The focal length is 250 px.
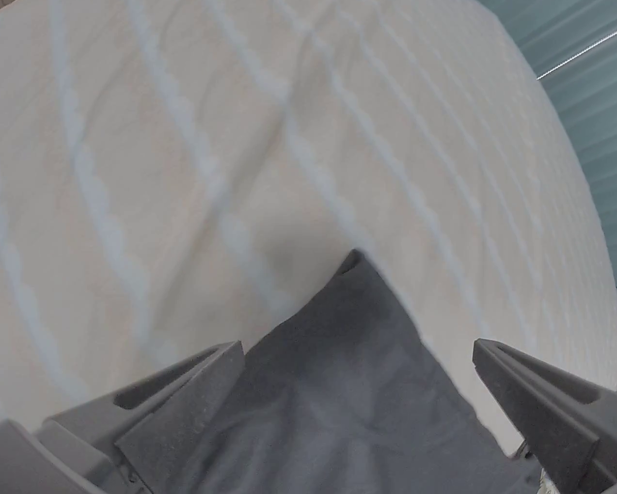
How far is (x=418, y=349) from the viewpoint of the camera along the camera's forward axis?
18.9 cm

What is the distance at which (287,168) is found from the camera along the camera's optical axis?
17.8cm

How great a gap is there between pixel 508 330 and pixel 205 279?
32.6 centimetres

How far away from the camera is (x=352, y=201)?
0.193 meters

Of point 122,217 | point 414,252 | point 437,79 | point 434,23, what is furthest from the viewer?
point 434,23

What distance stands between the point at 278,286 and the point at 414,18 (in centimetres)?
45.2

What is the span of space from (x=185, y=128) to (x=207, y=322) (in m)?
0.127

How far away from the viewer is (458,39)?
0.332 m

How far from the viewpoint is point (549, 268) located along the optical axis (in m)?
0.306

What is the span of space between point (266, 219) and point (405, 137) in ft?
0.539

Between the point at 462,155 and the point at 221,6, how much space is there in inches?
12.21

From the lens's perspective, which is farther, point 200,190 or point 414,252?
point 414,252

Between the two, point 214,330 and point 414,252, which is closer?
point 214,330

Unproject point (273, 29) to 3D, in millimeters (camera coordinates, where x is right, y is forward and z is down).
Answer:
(-42, 188, -200)

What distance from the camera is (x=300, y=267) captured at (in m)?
0.172

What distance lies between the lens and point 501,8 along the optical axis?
631 millimetres

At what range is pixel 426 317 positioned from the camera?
0.660ft

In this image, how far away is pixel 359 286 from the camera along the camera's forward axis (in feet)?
0.587

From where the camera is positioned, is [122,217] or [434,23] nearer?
[122,217]

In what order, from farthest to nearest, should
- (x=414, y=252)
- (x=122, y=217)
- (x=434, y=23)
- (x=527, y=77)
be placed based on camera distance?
(x=527, y=77) → (x=434, y=23) → (x=414, y=252) → (x=122, y=217)

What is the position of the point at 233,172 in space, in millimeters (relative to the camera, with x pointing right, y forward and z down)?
(-51, 162, -48)

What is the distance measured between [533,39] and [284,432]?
152.0 cm

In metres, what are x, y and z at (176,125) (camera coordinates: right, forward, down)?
(-0.094, 0.155, -0.080)
